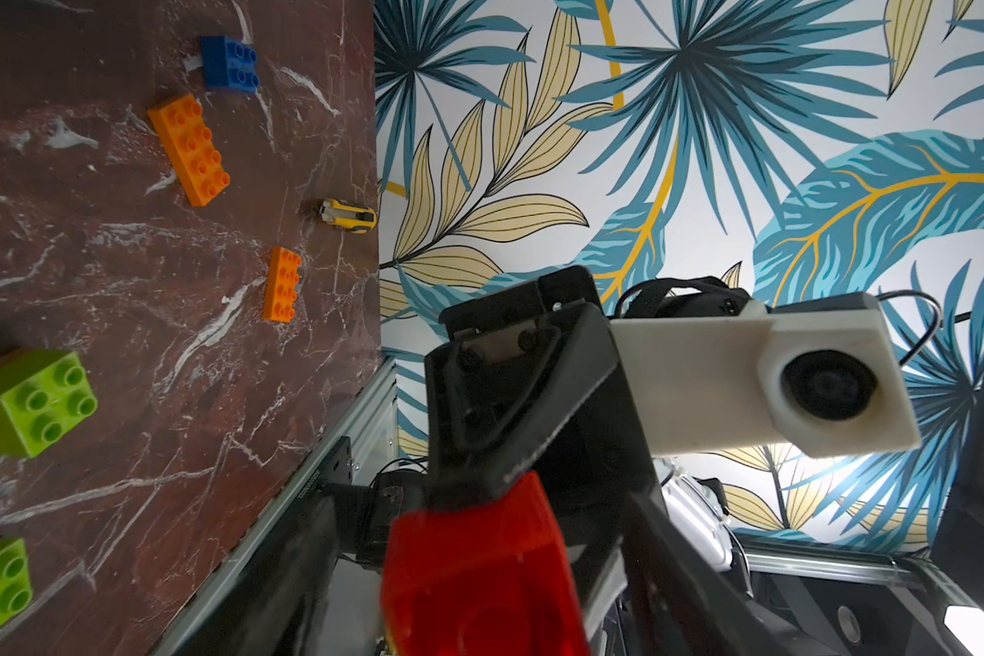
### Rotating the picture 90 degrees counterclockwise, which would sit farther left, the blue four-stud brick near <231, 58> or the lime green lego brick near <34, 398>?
the blue four-stud brick

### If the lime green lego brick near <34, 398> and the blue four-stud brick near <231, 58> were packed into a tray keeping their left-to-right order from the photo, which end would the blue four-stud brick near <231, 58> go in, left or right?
right

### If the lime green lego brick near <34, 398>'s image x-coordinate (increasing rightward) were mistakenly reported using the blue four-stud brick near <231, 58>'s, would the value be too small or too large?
too large

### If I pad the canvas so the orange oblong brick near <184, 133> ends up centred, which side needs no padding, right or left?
right

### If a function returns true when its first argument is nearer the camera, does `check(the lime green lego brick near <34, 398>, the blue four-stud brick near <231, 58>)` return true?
yes

